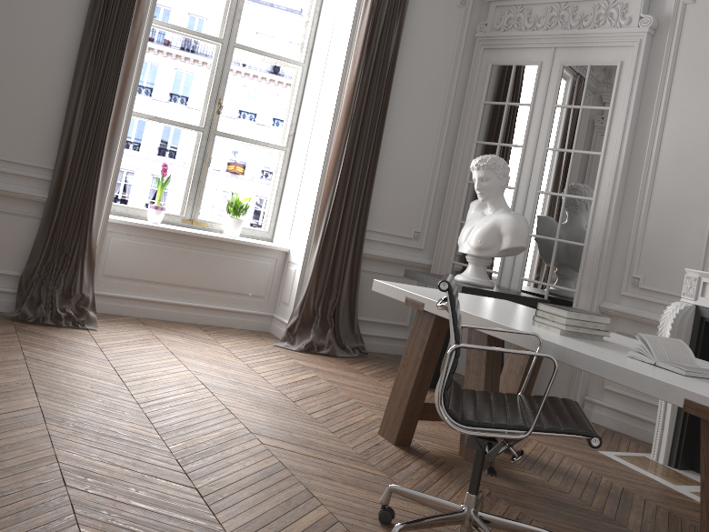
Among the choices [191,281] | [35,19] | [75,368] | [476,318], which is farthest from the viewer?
[191,281]

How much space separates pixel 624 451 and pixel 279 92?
6159 mm

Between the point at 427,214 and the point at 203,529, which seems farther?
the point at 427,214

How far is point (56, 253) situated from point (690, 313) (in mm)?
3979

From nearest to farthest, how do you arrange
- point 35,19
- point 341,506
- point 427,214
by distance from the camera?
point 341,506
point 35,19
point 427,214

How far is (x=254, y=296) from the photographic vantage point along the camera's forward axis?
6.51 m

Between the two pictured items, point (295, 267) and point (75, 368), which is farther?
point (295, 267)

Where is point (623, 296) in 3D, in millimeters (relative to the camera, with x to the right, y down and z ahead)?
(1842, 206, 5489)

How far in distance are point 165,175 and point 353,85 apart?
1593 mm

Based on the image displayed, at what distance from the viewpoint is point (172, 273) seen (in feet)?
20.3

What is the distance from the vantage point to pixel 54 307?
17.2 feet

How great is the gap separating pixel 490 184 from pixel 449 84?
1467 millimetres

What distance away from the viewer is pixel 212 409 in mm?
4056

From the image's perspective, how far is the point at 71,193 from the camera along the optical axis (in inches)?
211

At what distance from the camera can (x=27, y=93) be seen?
17.2 ft

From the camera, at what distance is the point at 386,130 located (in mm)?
6419

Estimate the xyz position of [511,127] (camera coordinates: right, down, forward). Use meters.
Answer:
(1.24, -1.09, 6.24)

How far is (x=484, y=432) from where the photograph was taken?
2.54 meters

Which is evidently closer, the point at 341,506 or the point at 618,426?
the point at 341,506

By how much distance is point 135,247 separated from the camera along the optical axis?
604 centimetres

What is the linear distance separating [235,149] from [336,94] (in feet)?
11.5

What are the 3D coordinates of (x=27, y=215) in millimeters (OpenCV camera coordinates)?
(-2127, -338, 5340)

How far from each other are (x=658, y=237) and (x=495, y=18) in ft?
7.65
